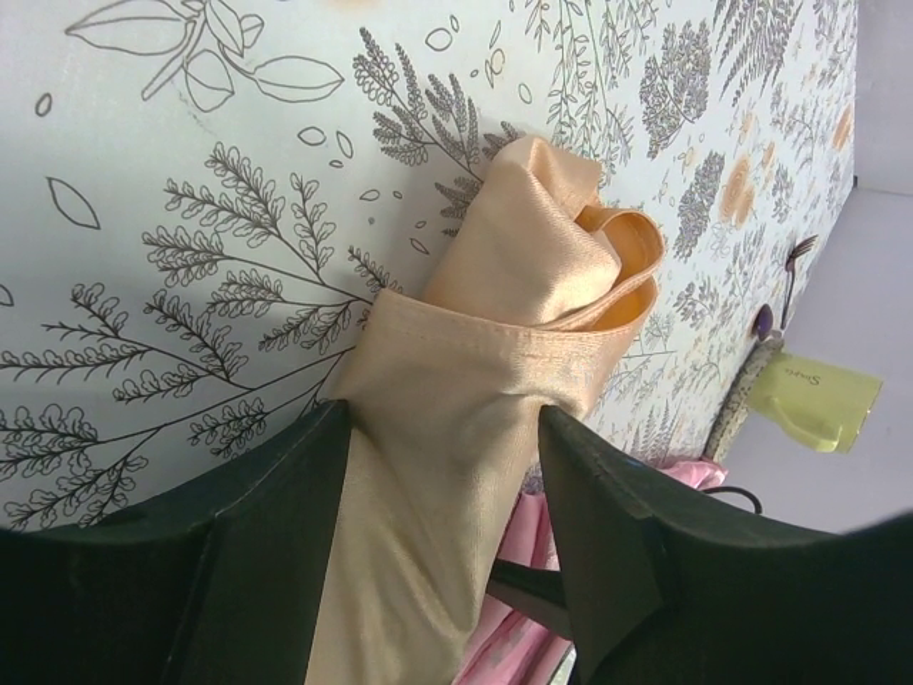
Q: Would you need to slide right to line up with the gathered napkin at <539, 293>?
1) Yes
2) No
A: 1
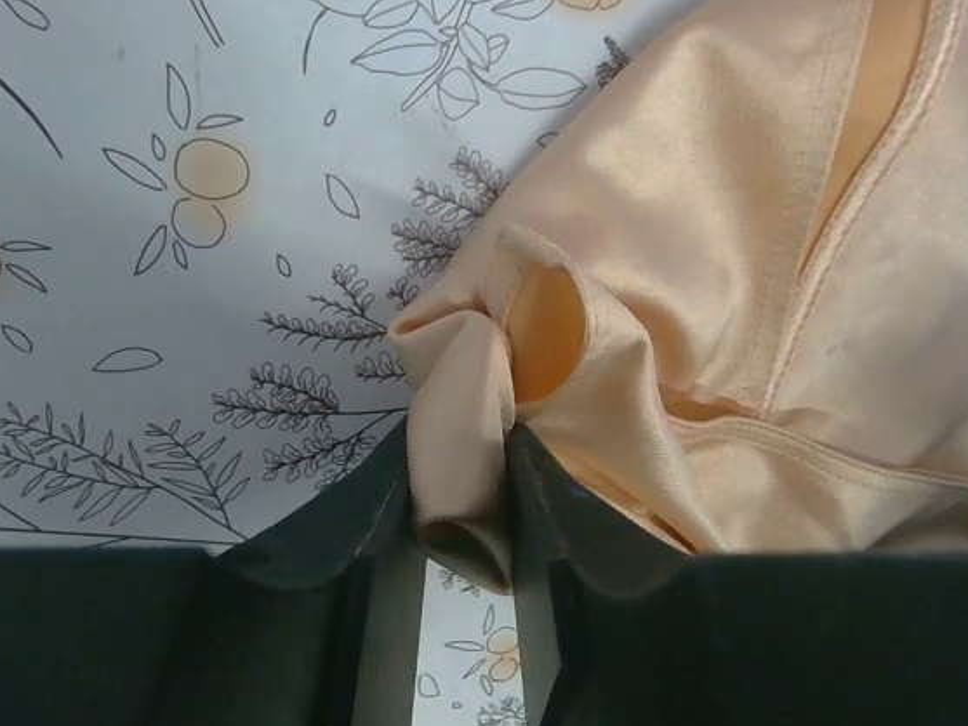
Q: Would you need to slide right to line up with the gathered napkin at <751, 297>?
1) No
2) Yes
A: 2
